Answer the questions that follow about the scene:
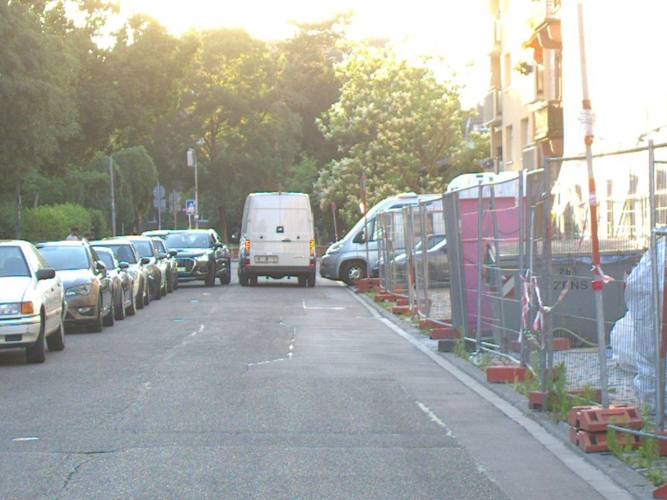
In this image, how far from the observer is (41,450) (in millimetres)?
15266

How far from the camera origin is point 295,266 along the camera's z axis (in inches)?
2381

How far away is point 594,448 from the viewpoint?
14933mm

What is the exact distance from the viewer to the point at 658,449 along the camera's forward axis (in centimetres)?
1434

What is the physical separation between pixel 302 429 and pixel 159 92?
54176 millimetres

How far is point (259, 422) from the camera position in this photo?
56.3ft

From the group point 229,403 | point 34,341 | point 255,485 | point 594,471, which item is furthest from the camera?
point 34,341

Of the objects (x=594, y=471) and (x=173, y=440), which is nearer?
(x=594, y=471)

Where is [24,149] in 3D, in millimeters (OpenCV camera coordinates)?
(-6798, -2188, 48686)

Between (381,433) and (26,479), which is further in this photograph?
(381,433)

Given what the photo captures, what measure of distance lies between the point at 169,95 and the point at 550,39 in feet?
43.4

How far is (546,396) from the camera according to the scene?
755 inches

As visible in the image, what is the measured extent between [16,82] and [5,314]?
20.2 metres

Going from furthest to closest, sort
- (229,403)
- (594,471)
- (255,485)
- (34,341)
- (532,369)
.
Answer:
(34,341) > (532,369) > (229,403) > (594,471) > (255,485)

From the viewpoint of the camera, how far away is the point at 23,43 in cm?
4480

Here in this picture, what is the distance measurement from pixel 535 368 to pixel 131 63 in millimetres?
49862

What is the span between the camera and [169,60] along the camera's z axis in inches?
2774

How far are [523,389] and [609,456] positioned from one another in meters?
6.03

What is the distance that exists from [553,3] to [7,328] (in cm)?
5068

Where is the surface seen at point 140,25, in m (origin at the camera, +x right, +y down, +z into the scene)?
(-6.43, -7.44, 73.89)

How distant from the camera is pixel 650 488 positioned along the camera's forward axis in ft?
42.3

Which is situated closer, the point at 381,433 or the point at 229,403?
the point at 381,433

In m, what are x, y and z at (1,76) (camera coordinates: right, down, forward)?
(-6.63, -3.46, 44.18)
